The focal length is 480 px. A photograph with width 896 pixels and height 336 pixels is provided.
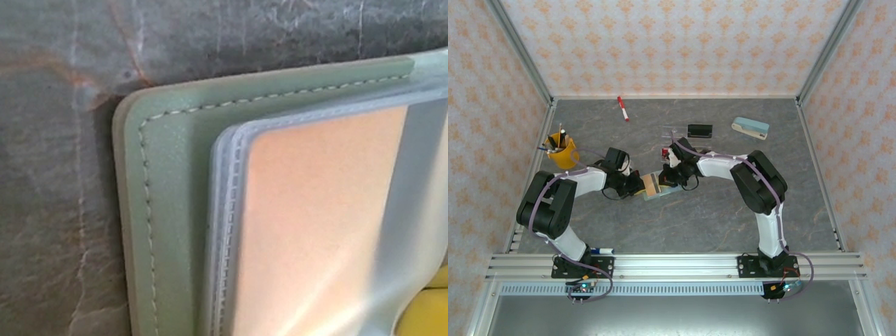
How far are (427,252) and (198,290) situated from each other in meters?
0.060

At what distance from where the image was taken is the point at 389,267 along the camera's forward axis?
0.341 feet

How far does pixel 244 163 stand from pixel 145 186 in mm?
15

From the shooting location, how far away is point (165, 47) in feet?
0.225

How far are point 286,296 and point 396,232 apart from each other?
0.098ft

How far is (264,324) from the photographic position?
8.6 cm

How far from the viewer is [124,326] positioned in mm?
78

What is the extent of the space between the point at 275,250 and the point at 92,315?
3.2cm

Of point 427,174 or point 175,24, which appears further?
point 427,174

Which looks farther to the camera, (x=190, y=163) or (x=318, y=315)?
(x=318, y=315)

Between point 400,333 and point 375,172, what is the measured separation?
0.164 ft

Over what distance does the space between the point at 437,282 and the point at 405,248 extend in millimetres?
19

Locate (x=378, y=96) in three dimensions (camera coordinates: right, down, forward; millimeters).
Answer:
(27, -12, 88)

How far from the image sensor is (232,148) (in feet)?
0.233

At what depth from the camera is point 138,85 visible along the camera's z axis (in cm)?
6.7

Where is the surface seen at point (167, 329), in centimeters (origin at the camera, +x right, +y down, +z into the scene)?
(-1.0, 2.8, 8.0)

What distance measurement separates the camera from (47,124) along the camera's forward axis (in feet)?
0.200

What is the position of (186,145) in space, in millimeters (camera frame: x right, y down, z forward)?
(-6, -3, 71)

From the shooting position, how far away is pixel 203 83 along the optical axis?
0.072 metres

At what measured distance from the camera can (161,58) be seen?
0.226 feet
